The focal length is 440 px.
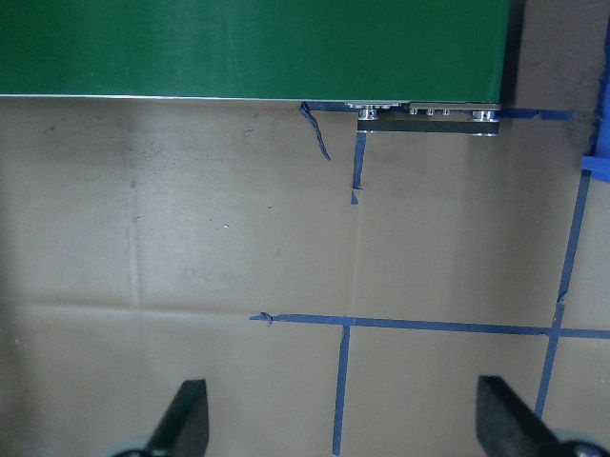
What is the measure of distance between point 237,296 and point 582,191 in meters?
0.392

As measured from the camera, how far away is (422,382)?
0.527m

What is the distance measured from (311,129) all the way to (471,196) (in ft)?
0.607

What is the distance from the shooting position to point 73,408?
1.828 ft

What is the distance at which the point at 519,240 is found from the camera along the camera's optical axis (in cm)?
48.2

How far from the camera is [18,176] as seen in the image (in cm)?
49.0

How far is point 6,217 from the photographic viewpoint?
1.647ft

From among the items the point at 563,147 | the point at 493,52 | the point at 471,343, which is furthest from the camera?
the point at 471,343

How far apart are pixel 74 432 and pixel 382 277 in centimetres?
44.0

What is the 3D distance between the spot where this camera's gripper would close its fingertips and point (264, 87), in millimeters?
293

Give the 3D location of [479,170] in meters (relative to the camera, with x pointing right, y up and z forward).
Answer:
(0.182, 0.061, 0.467)

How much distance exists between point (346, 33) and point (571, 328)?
0.409m

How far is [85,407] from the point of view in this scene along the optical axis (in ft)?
1.825

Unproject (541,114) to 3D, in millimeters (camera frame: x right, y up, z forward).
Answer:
(239, 116, 451)

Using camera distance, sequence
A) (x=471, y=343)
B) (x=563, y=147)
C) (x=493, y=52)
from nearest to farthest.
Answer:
(x=493, y=52)
(x=563, y=147)
(x=471, y=343)

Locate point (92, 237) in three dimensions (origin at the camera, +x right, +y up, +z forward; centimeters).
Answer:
(-24.3, -1.0, 50.3)

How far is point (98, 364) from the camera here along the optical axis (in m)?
0.541

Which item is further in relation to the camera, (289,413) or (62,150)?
(289,413)

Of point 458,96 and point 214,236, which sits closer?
point 458,96

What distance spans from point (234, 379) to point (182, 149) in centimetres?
27.9

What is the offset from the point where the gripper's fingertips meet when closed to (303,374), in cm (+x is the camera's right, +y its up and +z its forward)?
(-1.6, -11.8, 37.2)

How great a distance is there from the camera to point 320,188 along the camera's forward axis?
18.84 inches

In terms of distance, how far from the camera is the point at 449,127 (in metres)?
0.393

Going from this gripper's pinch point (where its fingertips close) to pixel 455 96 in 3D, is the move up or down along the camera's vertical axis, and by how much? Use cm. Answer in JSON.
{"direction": "up", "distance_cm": 17.1}

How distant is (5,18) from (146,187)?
0.194 meters

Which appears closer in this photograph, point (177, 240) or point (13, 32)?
point (13, 32)

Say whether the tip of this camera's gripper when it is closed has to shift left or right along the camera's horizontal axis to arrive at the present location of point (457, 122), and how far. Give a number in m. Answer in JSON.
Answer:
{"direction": "right", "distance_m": 0.121}
